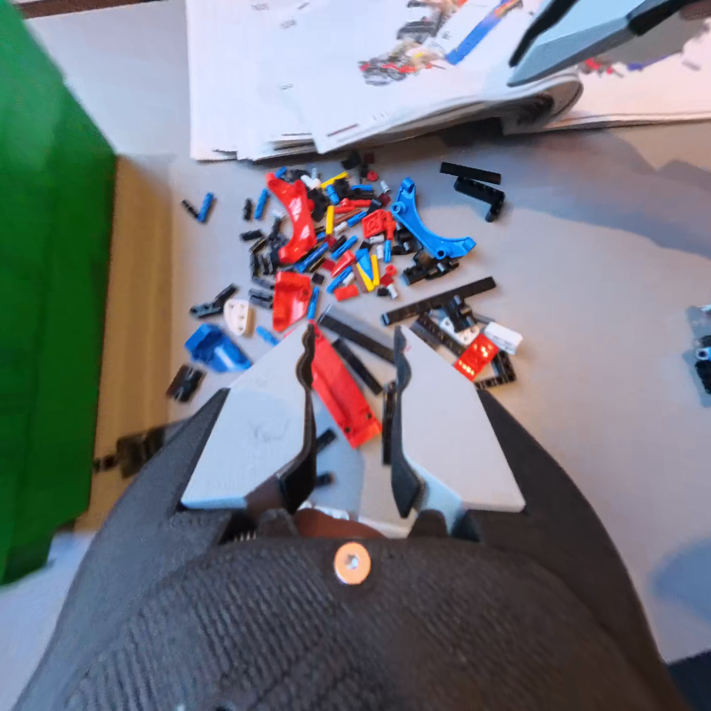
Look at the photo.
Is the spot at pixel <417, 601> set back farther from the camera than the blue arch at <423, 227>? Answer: no
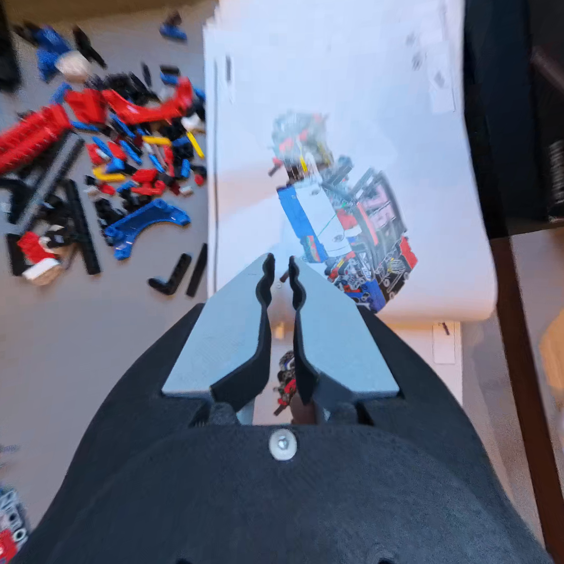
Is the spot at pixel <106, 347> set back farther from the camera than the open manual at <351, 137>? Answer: yes
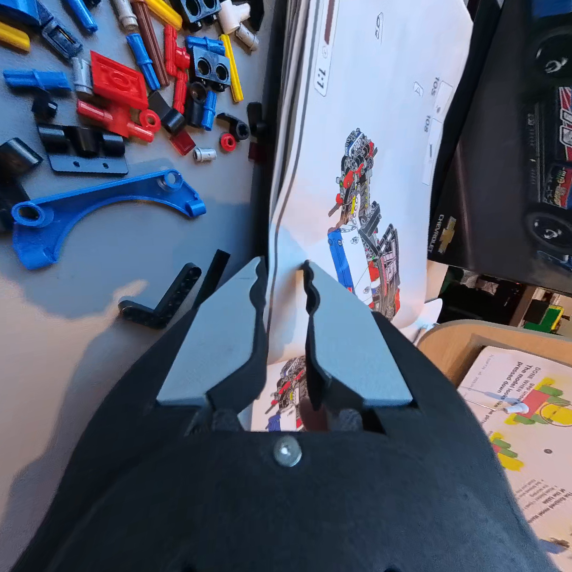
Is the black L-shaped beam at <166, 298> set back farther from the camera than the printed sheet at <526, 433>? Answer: no
